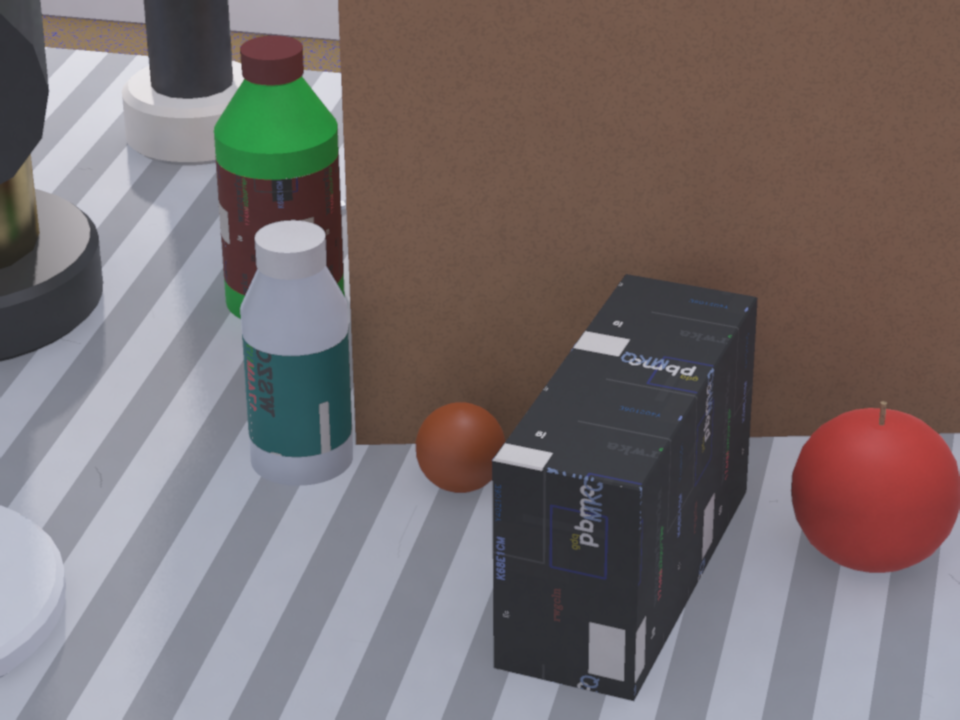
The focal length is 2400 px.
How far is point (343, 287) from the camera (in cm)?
120.8
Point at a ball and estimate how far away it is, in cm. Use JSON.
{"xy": [458, 447], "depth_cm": 103.5}
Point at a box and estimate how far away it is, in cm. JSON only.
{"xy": [621, 485], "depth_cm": 88.4}
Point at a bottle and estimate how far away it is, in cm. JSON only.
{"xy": [296, 360], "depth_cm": 103.3}
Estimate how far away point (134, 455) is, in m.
1.09
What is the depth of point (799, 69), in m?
1.01
